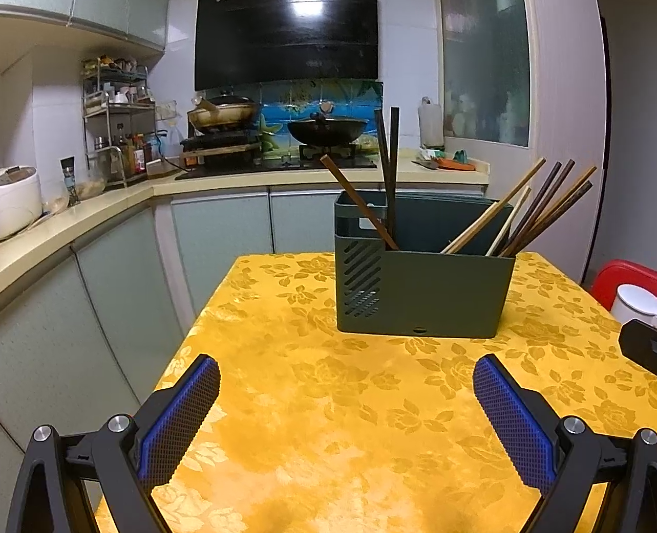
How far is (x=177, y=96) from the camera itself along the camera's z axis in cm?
132.2

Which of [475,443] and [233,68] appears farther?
[233,68]

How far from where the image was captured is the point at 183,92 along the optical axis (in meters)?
1.315

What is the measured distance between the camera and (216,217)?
3.394 ft

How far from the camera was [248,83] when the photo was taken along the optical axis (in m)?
1.216

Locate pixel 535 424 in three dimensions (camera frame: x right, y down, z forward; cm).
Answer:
(5.2, 4.0, 6.0)

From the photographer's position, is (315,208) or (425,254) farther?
(315,208)

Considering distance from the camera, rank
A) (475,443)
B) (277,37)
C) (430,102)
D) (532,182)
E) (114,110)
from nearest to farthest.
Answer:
1. (475,443)
2. (532,182)
3. (114,110)
4. (277,37)
5. (430,102)

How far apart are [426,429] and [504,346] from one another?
0.170m

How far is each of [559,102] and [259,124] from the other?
128.7 cm

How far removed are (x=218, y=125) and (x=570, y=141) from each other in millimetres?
1219

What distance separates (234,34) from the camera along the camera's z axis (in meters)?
1.103

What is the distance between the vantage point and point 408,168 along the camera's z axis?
1.085 meters

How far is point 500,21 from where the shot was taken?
2.270 feet

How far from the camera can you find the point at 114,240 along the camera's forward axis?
30.75 inches

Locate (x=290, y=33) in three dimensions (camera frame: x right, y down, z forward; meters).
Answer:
(-0.182, -1.037, 1.120)

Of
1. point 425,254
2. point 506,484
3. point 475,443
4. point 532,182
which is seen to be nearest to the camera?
point 506,484

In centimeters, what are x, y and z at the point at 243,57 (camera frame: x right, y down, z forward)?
(-39.3, -94.2, 115.9)

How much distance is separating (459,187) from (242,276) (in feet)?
2.671

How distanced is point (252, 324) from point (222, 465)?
217 mm

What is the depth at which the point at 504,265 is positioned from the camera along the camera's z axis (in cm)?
31.6

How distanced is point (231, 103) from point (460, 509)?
1301 millimetres

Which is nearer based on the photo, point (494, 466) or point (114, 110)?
point (494, 466)
